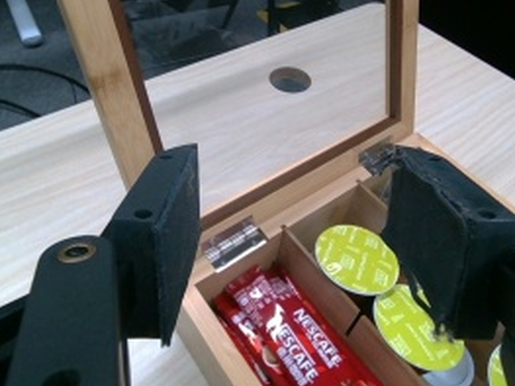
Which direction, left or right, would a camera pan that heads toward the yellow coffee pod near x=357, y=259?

Right

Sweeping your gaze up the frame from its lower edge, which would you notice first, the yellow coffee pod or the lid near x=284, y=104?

The yellow coffee pod

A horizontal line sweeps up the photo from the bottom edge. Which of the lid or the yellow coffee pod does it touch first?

The yellow coffee pod

